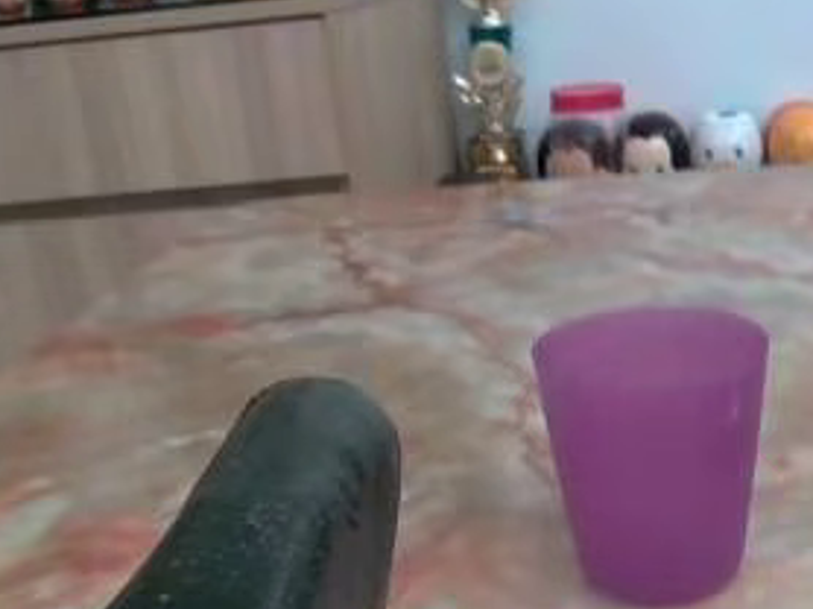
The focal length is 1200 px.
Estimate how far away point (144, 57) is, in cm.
111.6
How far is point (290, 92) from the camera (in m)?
1.122
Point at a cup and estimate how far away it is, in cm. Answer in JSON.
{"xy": [650, 390], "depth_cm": 34.1}
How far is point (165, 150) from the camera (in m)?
1.155
